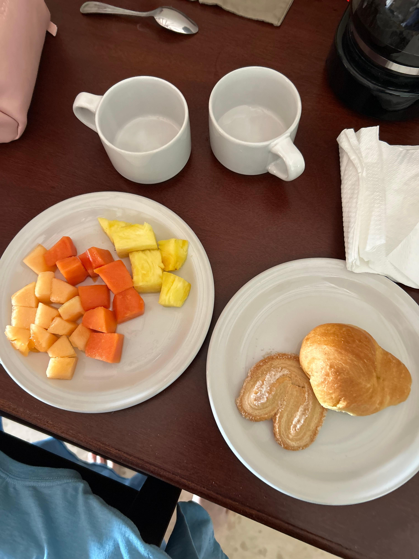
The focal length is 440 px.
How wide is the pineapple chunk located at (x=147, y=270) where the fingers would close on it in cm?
3.0 centimetres
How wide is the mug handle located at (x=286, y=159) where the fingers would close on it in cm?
3.4 centimetres
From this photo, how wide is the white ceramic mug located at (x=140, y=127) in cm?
10.0 centimetres
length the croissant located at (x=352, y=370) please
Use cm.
10.3 centimetres
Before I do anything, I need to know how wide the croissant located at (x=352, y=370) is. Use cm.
7.3 centimetres
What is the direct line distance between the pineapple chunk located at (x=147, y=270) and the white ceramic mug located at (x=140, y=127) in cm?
16.2 centimetres
